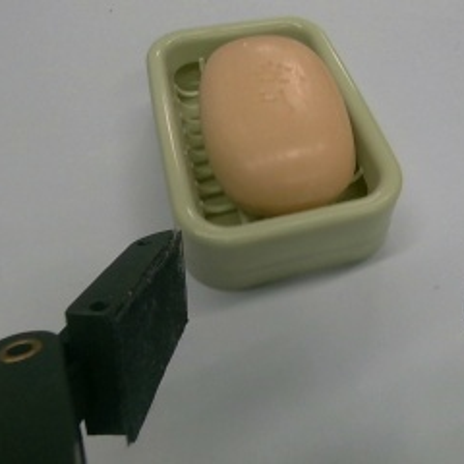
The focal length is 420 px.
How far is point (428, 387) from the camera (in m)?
0.145
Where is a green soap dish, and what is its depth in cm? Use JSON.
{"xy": [246, 250], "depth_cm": 14.3}
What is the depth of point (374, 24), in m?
0.259
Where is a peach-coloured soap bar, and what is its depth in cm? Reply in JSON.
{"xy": [277, 134], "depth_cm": 14.9}
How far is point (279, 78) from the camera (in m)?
0.159
